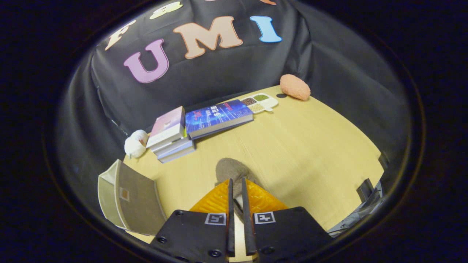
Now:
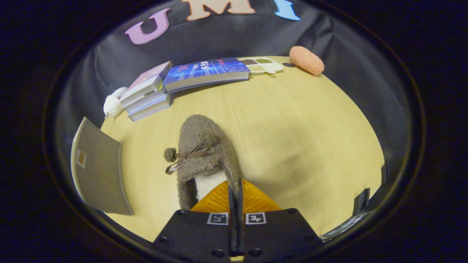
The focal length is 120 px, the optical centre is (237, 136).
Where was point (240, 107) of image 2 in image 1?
[253, 145]
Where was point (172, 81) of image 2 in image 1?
[195, 130]
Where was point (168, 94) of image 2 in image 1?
[192, 140]
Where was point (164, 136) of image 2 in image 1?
[198, 175]
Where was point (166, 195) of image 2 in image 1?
hidden
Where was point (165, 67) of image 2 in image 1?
[181, 113]
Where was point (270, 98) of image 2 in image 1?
[273, 133]
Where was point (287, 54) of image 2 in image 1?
[278, 84]
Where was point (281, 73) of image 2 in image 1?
[277, 108]
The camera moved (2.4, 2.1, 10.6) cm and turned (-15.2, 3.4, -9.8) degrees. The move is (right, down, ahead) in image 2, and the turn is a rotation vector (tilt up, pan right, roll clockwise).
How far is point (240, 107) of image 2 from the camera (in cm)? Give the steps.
Match in image 1: (253, 145)
Lens distortion: too large to triangulate
Estimated depth: about 28.9 cm
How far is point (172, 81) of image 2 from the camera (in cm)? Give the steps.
Match in image 1: (195, 130)
Lens distortion: too large to triangulate
Estimated depth: about 28.0 cm
